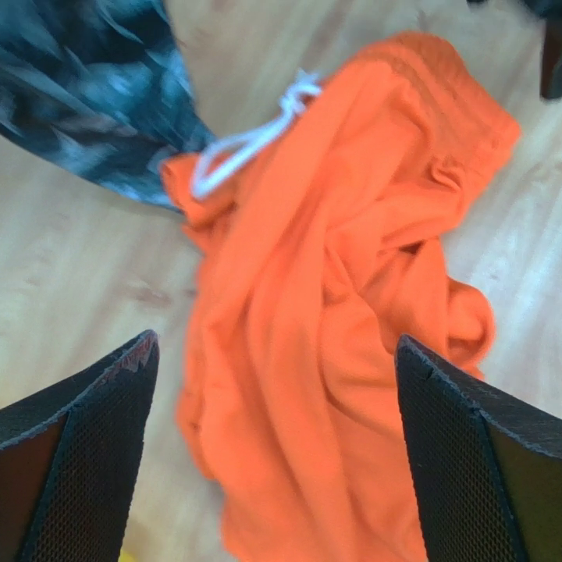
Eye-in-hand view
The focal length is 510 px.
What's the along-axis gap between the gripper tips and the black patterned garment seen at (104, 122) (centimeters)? ~18.5 centimeters
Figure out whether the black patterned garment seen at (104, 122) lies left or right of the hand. left
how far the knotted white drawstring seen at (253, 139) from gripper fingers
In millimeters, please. ~210 millimeters
